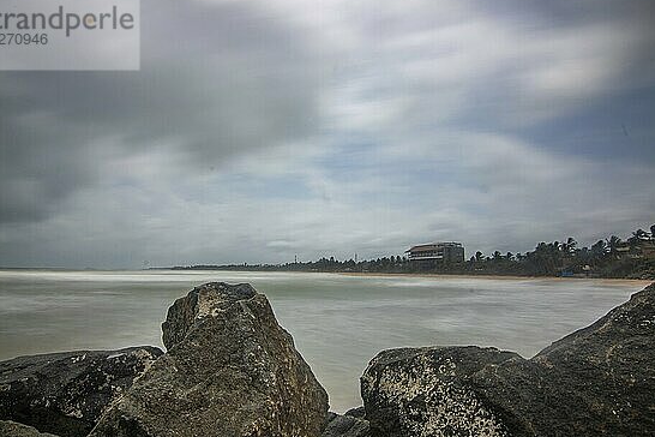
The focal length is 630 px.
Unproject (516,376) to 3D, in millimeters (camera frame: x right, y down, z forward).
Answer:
(1085, 907, 3613)

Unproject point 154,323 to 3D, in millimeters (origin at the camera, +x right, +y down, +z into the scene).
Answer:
(-4826, 2925, 17373)

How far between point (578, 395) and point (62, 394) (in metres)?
3.66

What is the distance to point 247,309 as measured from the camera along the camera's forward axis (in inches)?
156

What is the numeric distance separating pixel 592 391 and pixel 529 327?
49.5ft

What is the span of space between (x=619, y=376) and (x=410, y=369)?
45.7 inches

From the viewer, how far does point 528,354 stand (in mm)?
12492

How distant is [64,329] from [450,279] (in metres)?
49.1

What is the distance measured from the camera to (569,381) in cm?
354

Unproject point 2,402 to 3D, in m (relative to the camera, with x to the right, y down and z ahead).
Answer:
(-2.51, 1.42, 4.80)

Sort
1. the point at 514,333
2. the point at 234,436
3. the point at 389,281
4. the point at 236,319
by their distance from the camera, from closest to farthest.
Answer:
1. the point at 234,436
2. the point at 236,319
3. the point at 514,333
4. the point at 389,281

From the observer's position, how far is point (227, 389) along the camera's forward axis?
11.3 feet

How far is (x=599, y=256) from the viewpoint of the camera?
63666 mm

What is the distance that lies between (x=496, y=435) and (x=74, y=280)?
2078 inches

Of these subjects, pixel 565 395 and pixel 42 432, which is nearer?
pixel 565 395

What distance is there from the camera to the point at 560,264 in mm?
62604

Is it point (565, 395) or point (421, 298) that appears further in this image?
point (421, 298)

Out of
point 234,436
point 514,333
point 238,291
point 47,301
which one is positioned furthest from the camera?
point 47,301

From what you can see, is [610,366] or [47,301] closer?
[610,366]

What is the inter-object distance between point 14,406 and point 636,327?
4440mm

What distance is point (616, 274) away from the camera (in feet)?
169

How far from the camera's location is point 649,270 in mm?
44288

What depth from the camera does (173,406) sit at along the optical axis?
3.29 meters
